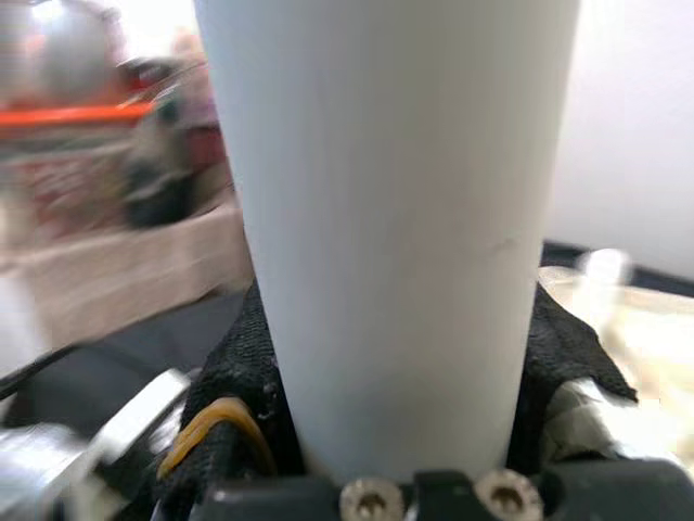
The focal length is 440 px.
1. I need to know which of the leg at (x=392, y=218) and point (x=114, y=169) is farther from the camera. Tell me briefly.
Ranking the leg at (x=392, y=218) and point (x=114, y=169) by depth, the farther comes out as point (x=114, y=169).
2. I want the one farther from the camera, point (x=580, y=345) or point (x=108, y=62). Tell me briefly.
Of the pair point (x=580, y=345) and point (x=108, y=62), the one farther out is point (x=108, y=62).
3. Going by depth from the camera, is point (x=325, y=357) the nearer one relative to point (x=101, y=166)? (yes/no)
yes
4. What's the depth to point (x=348, y=418)? Tell me briefly.
Relative to the camera, point (x=348, y=418) sits at a depth of 6.6 cm.
5. What's the distance from my viewpoint to point (x=454, y=505)? Tell me briefly.
Point (x=454, y=505) appears at a camera distance of 5.5 cm.
6. How far apart are the leg at (x=392, y=218) and point (x=114, y=169) in real space, point to point? Tell me briefly.
The segment joining the leg at (x=392, y=218) and point (x=114, y=169) has a length of 103.9 cm.
